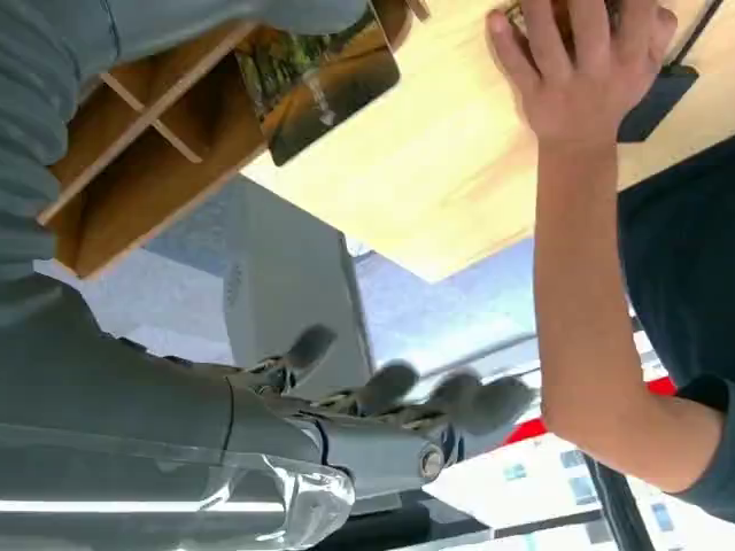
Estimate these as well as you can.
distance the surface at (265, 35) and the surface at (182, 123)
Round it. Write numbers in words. five centimetres
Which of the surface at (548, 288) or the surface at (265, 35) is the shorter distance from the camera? the surface at (265, 35)
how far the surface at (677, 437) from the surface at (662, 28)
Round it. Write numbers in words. twenty-eight centimetres
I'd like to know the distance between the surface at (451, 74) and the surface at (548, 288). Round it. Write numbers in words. seventeen centimetres
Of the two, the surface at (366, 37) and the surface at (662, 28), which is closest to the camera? the surface at (366, 37)
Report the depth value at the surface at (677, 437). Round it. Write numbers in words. thirty-six centimetres
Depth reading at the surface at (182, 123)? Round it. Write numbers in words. nineteen centimetres
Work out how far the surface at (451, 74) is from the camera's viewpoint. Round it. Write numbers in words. thirty-four centimetres
